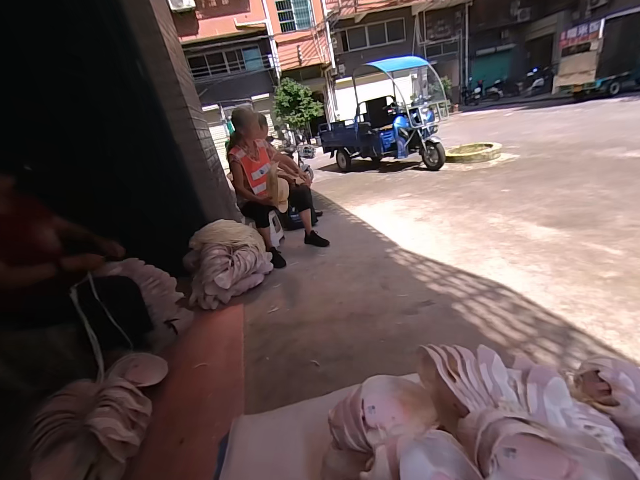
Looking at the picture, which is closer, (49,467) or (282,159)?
(49,467)

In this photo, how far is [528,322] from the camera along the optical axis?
4.089 ft

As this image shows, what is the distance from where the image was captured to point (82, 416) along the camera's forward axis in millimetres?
980

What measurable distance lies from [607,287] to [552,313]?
1.384 ft

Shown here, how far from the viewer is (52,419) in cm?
97.6

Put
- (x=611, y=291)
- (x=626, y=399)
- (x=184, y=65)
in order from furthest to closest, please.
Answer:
(x=184, y=65) → (x=611, y=291) → (x=626, y=399)

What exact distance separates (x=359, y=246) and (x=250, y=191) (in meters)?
0.947

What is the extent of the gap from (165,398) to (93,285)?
581mm

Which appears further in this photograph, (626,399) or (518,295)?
(518,295)

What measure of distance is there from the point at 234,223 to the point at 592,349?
1.911 meters

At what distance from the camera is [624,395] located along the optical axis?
671 mm

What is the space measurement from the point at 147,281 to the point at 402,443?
128.7 centimetres

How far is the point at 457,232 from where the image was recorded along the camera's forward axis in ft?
7.277

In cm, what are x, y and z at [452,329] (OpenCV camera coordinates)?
(57.1, 38.8, 121.3)

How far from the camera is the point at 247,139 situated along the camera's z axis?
2.193 meters

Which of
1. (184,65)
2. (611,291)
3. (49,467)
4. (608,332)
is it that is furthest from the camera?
(184,65)

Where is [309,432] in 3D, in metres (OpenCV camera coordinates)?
(-0.033, 0.581, 0.847)

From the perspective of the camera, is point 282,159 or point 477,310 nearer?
point 477,310

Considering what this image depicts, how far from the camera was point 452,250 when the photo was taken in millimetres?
1937

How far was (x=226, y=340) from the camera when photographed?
1.373 meters

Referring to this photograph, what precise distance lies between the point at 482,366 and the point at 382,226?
79.76 inches

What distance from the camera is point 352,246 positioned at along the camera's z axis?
2.239m

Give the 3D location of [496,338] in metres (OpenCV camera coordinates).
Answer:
(0.760, 0.423, 1.206)
